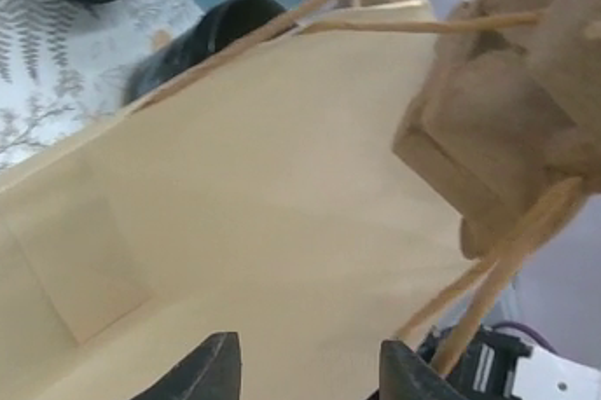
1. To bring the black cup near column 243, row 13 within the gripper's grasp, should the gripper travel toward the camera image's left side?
Yes
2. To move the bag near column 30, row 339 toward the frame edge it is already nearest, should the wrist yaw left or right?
Right
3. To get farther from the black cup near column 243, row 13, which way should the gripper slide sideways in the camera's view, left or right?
Right
